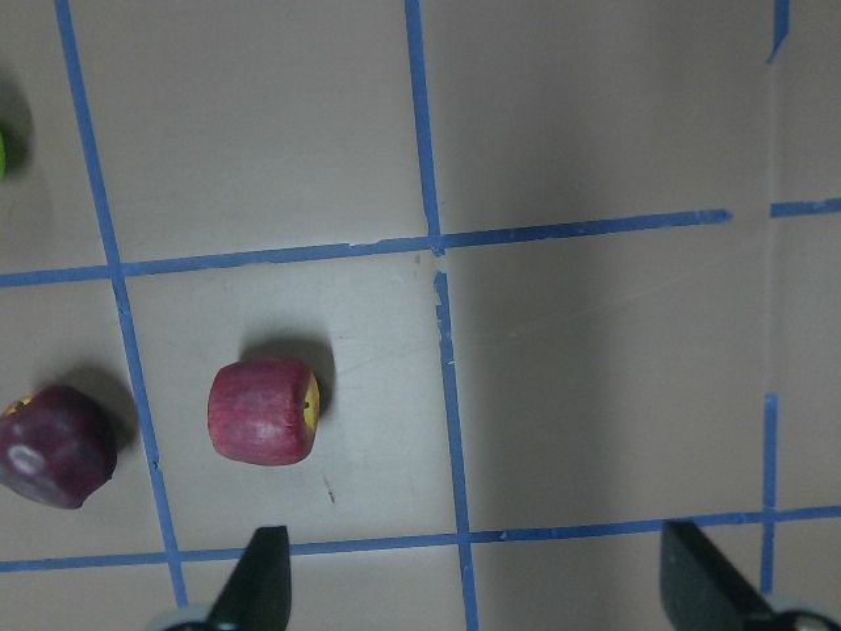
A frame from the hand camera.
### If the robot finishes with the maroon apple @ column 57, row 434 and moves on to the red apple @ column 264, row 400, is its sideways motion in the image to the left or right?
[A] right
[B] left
[A] right

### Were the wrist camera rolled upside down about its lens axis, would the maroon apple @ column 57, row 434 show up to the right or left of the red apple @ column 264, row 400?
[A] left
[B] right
[B] right

